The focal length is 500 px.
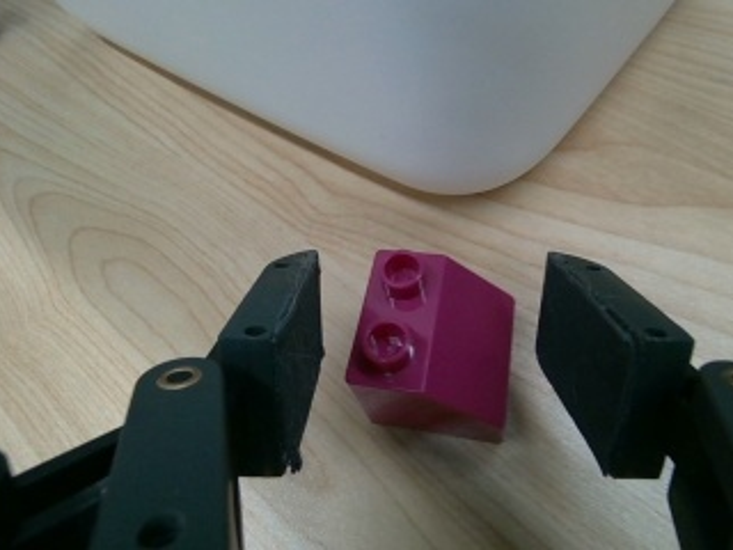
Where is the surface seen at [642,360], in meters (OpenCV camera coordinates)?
(0.038, 0.012, 0.067)

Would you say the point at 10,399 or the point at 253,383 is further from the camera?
the point at 10,399

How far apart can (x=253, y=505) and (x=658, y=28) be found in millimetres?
203

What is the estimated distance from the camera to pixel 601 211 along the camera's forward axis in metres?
0.139

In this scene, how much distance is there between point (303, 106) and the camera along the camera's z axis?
0.144m

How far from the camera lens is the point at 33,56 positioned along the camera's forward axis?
0.243m

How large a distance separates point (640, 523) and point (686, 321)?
0.049 metres

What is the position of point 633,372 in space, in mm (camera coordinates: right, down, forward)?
(38, 14, 68)

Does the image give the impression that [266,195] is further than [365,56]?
Yes

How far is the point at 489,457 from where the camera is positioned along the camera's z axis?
111mm

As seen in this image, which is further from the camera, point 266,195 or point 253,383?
point 266,195

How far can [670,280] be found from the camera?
12.4cm

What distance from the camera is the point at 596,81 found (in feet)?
0.446

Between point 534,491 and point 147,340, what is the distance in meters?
0.110

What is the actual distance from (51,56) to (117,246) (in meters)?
0.137

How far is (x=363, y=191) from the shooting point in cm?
15.9

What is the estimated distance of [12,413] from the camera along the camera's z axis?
14.0 centimetres

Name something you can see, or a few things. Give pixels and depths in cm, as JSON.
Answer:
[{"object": "magenta sloped brick", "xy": [434, 344], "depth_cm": 9.7}]
